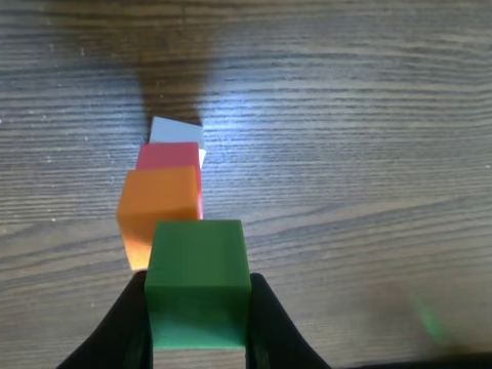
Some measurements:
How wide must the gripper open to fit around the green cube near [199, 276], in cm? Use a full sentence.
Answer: The physical width of the green cube near [199, 276] comes out to 2.5cm.
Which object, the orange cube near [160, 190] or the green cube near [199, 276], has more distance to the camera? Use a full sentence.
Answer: Of the orange cube near [160, 190] and the green cube near [199, 276], the one with the larger depth is the orange cube.
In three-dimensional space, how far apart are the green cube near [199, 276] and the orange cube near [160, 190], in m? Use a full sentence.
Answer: The distance separating the green cube near [199, 276] and the orange cube near [160, 190] is roughly 0.041m.
